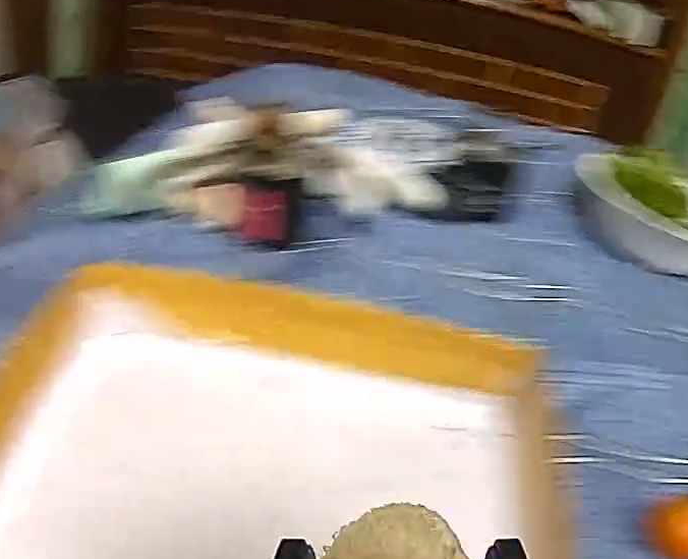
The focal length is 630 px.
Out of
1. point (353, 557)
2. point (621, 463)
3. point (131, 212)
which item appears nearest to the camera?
point (353, 557)

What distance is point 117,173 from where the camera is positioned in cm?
36.1

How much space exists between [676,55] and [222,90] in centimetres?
91.5

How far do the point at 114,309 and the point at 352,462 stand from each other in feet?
0.474

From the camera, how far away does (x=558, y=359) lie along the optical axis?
32.8 centimetres

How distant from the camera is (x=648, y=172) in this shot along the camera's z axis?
48.2 centimetres

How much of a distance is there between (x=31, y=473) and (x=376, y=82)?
0.597m

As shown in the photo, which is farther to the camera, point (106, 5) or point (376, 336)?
point (106, 5)

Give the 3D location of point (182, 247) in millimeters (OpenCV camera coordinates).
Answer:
(-100, -22, 382)

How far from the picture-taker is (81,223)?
1.252 ft

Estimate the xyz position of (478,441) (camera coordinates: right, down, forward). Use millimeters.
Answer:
(64, 76, 286)

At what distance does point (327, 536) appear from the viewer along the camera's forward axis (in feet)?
0.763

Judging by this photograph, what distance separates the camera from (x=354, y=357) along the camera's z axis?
1.003 ft

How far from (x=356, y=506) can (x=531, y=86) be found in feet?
3.588

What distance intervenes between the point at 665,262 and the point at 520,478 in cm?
29.3

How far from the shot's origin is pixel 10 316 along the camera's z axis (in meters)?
0.300

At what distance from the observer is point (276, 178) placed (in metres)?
0.380

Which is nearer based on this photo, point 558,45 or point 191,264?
point 191,264

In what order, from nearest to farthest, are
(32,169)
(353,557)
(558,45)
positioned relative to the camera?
(353,557) < (32,169) < (558,45)

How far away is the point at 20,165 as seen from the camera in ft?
2.978

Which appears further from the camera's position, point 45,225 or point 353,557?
point 45,225

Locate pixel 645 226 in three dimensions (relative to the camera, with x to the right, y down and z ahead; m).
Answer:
(0.229, -0.048, 0.443)

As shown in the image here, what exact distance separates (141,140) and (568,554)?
18.62 inches
